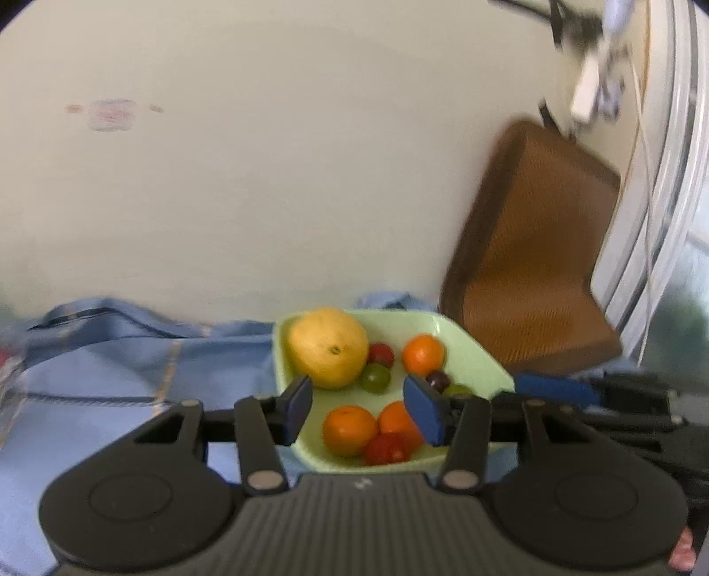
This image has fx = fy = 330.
sensor-to-point at <610, 108> distance: 26 centimetres
depth of the point at <272, 264>: 30 centimetres
more distant of the point at <246, 321> / the point at <484, 419>: the point at <246, 321>
nearest to cam (the point at <226, 405>|the point at <361, 305>): the point at <226, 405>
the point at <565, 222> camera distance: 38 centimetres
the point at <226, 405> distance from the point at <272, 264>: 13 centimetres
